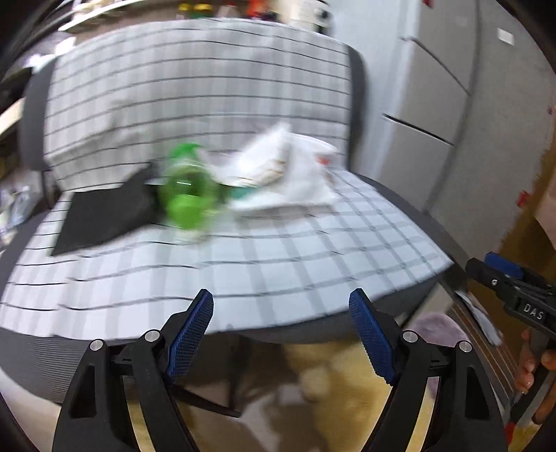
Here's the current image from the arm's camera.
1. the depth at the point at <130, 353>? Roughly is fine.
roughly 6 centimeters
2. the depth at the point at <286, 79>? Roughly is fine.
roughly 35 centimeters
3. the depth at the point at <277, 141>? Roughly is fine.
roughly 26 centimeters
